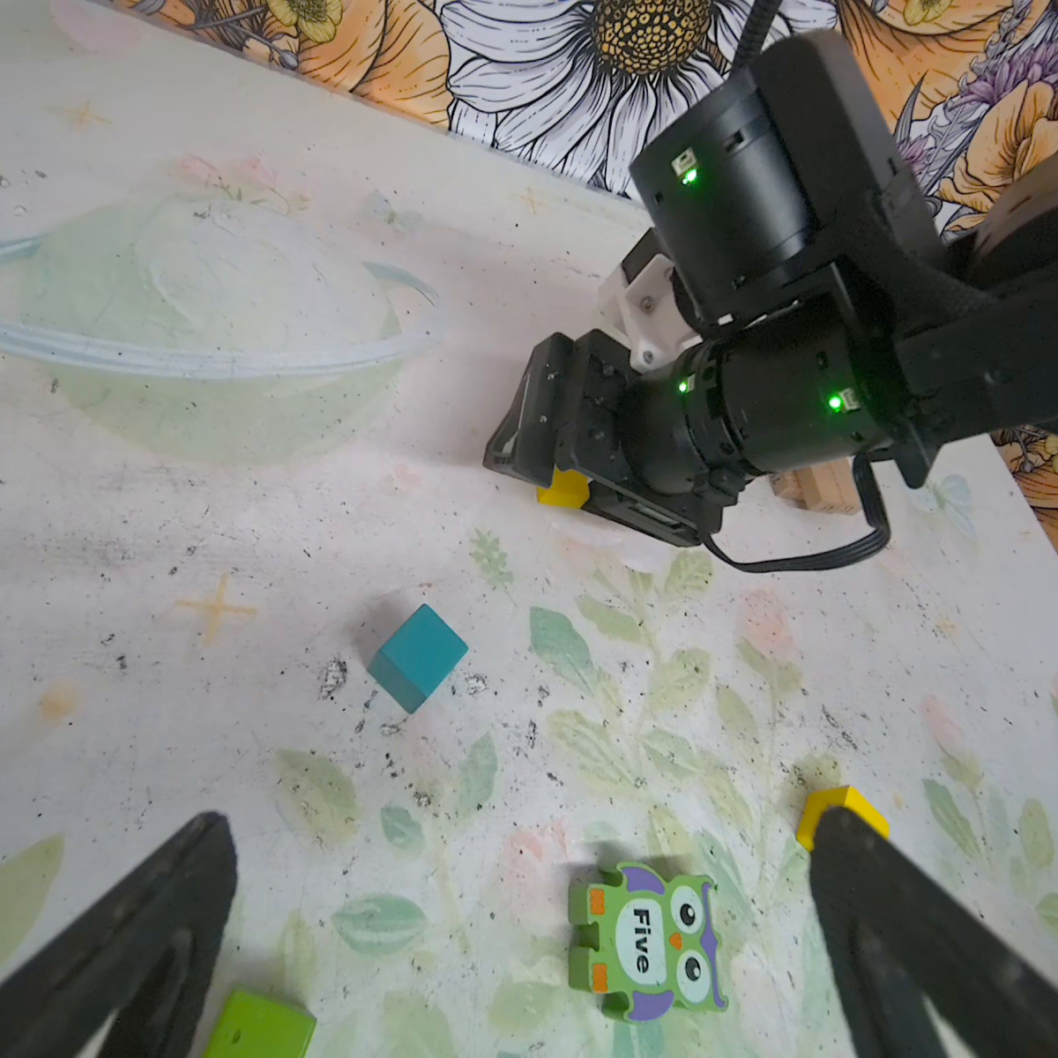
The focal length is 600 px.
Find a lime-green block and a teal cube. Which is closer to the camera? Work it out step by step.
Lime-green block: at (260, 1025), depth ≈ 18.9 cm
Teal cube: at (419, 658), depth ≈ 26.6 cm
Comparison: 18.9 < 26.6
Closer to the camera: lime-green block
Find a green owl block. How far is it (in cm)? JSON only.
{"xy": [646, 940], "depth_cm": 26.0}
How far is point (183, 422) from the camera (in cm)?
30.5
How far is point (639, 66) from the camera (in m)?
0.544
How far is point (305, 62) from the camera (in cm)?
51.3
